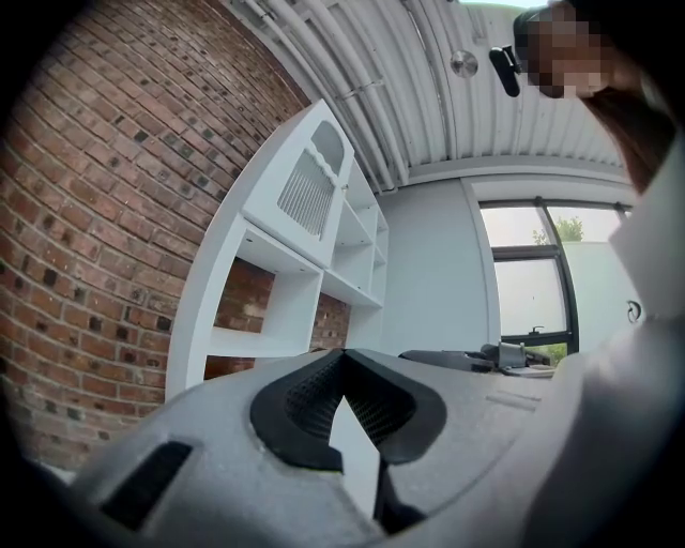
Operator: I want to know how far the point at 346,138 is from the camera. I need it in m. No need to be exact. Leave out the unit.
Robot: 0.63
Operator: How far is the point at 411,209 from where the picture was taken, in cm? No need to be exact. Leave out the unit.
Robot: 154
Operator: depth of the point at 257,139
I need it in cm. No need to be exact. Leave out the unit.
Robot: 57
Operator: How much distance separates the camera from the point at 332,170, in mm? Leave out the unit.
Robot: 534
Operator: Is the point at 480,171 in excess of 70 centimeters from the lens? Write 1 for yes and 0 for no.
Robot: 1
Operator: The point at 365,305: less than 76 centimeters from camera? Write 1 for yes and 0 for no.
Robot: 0
